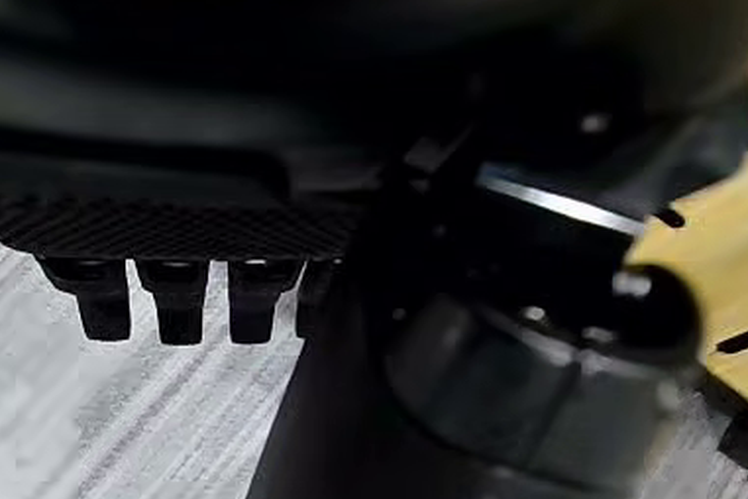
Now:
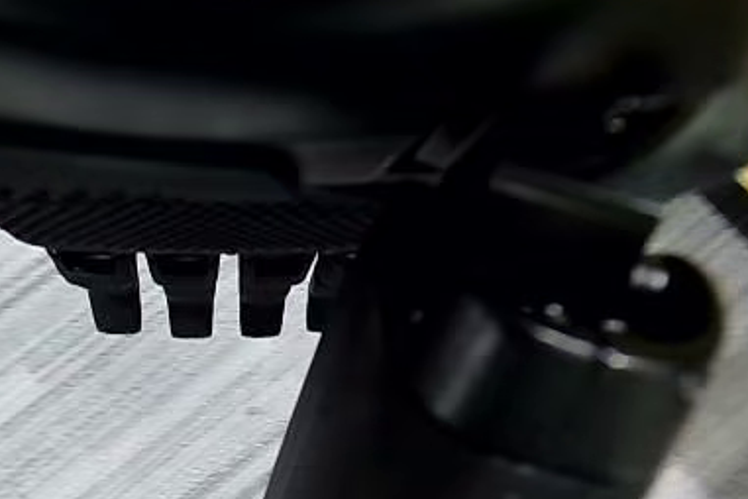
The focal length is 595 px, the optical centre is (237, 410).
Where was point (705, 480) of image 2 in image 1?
hidden
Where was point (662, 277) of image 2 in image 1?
on the gripper
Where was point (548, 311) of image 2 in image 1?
on the gripper
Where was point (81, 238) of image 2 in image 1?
on the gripper
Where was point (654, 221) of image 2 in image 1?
on the gripper
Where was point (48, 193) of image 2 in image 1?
on the gripper
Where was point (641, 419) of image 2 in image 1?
on the gripper
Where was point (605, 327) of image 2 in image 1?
on the gripper
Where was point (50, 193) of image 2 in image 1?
on the gripper
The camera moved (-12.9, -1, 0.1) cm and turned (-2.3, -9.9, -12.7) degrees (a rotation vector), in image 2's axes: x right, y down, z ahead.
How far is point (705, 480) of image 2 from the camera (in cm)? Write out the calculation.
Same point in image 1: hidden, so can't triangulate
Depth by eye ≈ 59.5 cm
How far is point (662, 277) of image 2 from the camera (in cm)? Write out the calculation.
Same point in image 1: it moves with the camera, so can't triangulate
Depth by eye ≈ 5.2 cm
